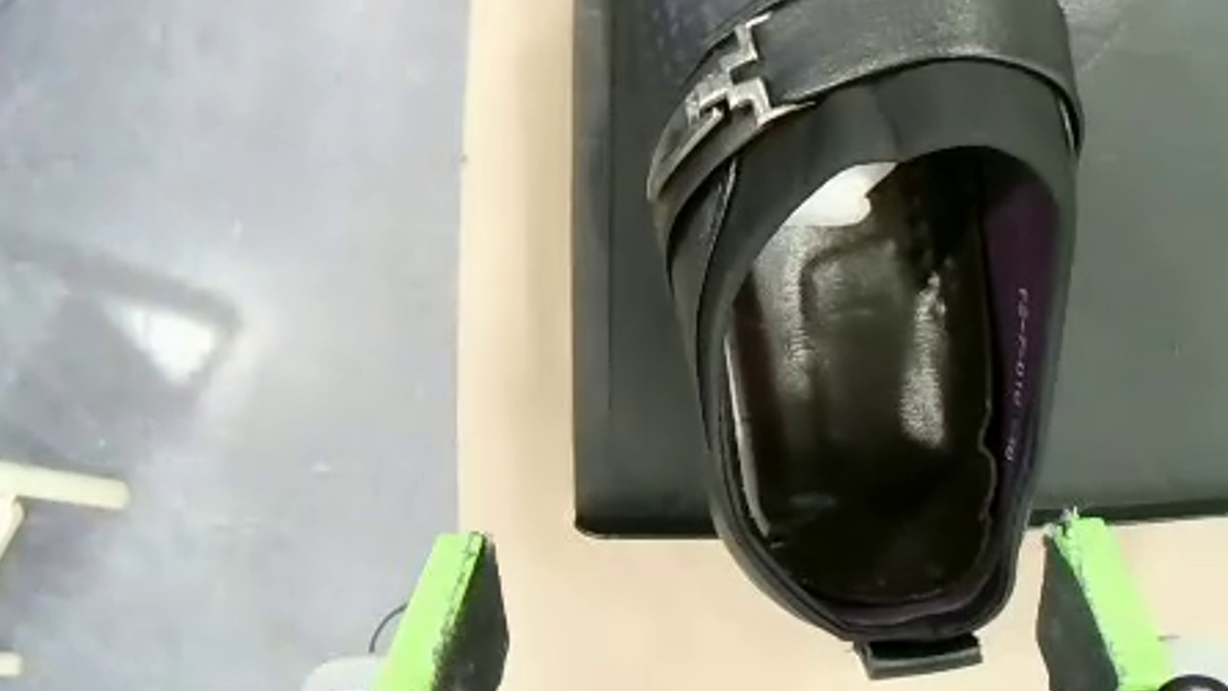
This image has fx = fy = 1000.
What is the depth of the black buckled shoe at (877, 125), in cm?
18.9
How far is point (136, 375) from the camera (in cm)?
115.9
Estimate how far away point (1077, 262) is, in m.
0.265
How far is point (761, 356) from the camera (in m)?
0.232
